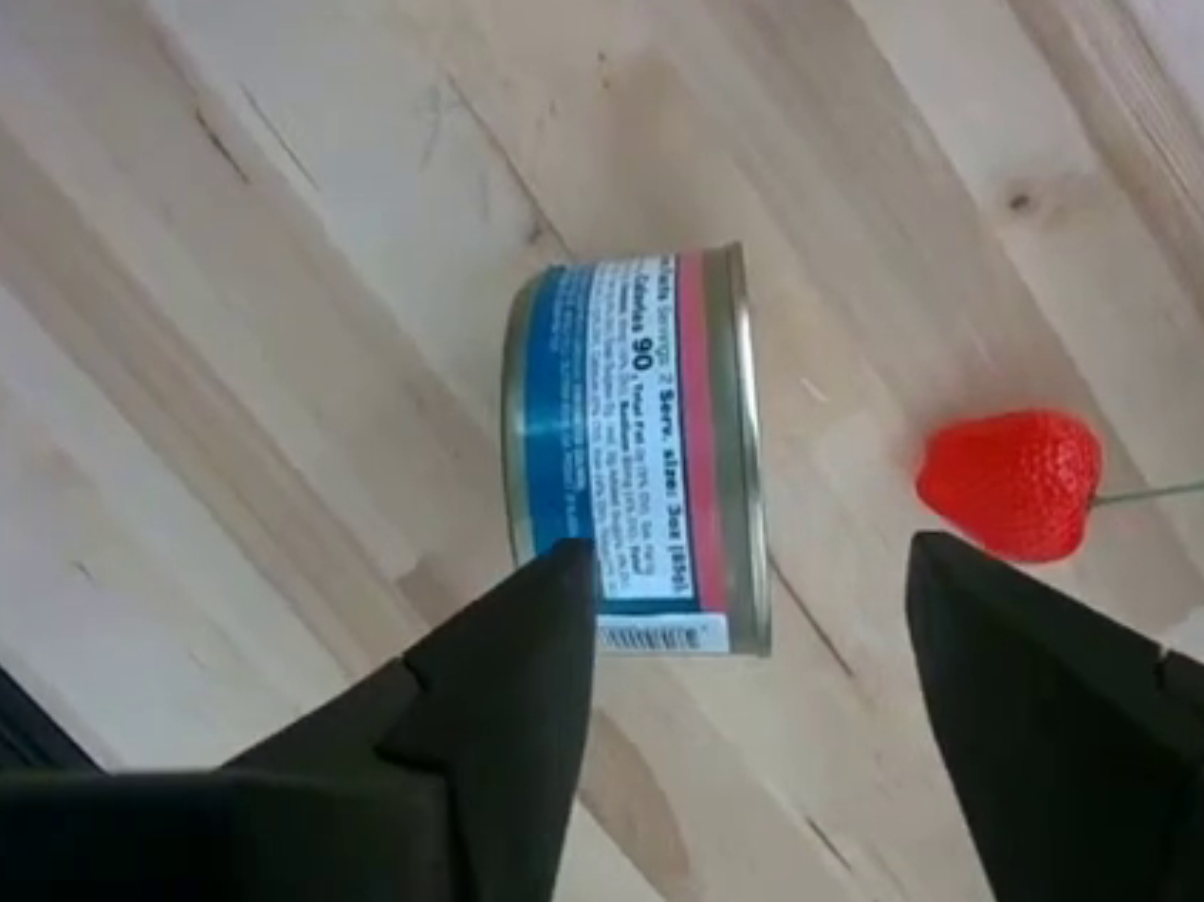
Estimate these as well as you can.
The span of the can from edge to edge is 4.4 centimetres.
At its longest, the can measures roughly 7.3 centimetres.
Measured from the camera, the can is 15.7 centimetres away.
